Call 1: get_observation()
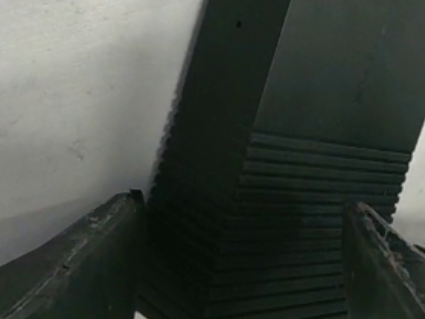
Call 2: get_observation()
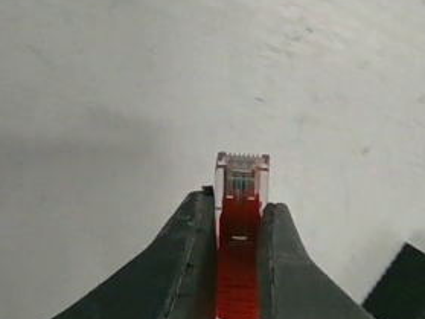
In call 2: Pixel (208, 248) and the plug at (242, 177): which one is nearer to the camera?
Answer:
Pixel (208, 248)
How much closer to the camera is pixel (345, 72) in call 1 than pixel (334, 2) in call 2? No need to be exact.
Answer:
8 centimetres
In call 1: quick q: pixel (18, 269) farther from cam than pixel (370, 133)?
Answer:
No
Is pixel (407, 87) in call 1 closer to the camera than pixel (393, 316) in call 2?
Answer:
Yes
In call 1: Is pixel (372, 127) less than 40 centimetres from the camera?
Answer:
Yes
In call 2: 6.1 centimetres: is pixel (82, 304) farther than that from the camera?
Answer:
Yes
